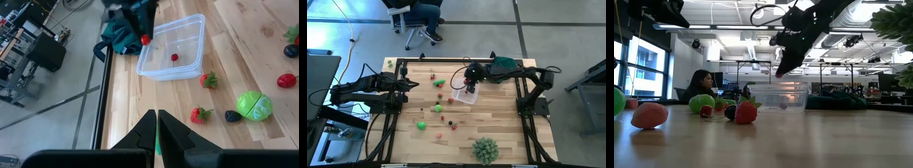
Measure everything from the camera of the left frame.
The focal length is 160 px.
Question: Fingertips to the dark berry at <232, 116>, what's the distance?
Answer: roughly 0.235 m

